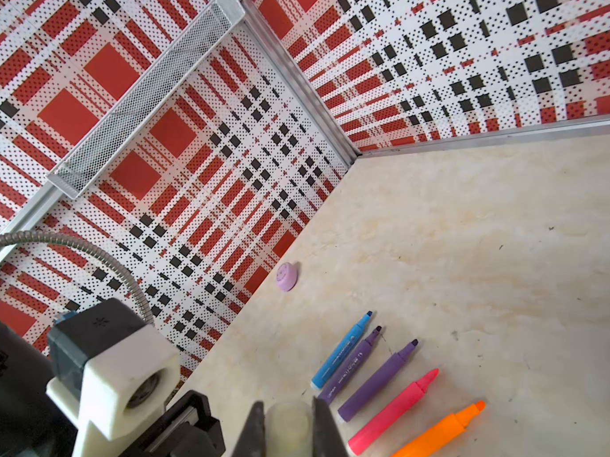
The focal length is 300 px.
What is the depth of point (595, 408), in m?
0.217
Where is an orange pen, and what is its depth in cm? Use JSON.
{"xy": [453, 424], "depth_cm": 26.2}
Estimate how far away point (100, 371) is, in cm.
11.3
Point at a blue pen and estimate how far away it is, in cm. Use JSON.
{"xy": [344, 348], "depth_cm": 39.6}
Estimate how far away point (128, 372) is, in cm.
11.6
